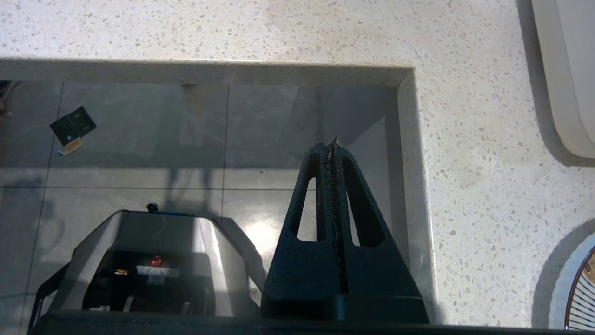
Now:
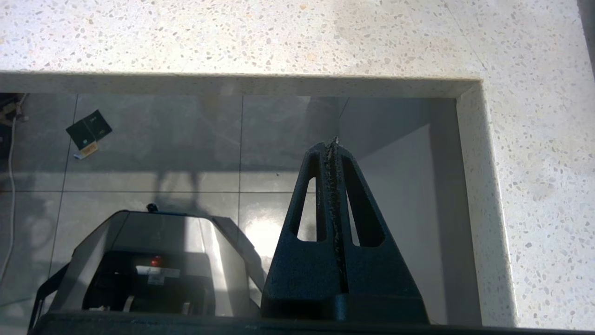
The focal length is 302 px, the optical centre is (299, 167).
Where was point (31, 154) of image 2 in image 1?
[15, 150]
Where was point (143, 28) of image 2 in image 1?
[72, 14]
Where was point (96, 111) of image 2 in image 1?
[81, 108]
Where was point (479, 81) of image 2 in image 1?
[412, 68]
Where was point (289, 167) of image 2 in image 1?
[273, 164]
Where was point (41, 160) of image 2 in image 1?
[24, 156]
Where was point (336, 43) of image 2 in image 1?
[267, 31]
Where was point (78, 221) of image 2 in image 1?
[61, 217]
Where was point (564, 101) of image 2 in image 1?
[497, 90]
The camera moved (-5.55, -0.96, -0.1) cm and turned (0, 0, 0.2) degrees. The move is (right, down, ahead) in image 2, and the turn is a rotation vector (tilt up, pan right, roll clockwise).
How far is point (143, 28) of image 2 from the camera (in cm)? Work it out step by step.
Match in image 1: (72, 14)
Lens distortion: small
Corrected for the turn = (72, 14) rotated by (0, 0, -0.2) degrees = (71, 15)
Parallax in x = 71 - 143 = -72 px
Pixels from centre = 71 - 299 = -228 px
Depth = (focal length * move right - pixels from centre * move ahead) / parallax = (302 * (-5.55) - (-228) * (-0.1)) / (-72) = (-1676.1 - 22.8) / (-72) = -1698.9 / (-72) = 23.6 cm
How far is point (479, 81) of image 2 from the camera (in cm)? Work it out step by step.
Match in image 1: (412, 68)
Lens distortion: small
Corrected for the turn = (412, 68) rotated by (0, 0, -0.2) degrees = (412, 68)
Parallax in x = 412 - 479 = -67 px
Pixels from centre = 412 - 299 = 113 px
Depth = (focal length * move right - pixels from centre * move ahead) / parallax = (302 * (-5.55) - 113 * (-0.1)) / (-67) = (-1676.1 - (-11.3)) / (-67) = -1664.8 / (-67) = 24.8 cm
